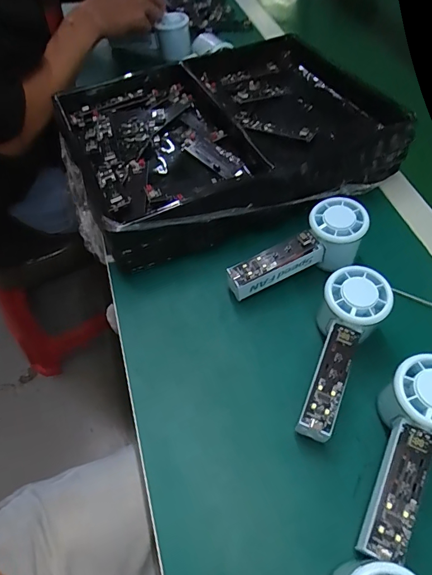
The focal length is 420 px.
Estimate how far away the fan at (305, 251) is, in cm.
42.7
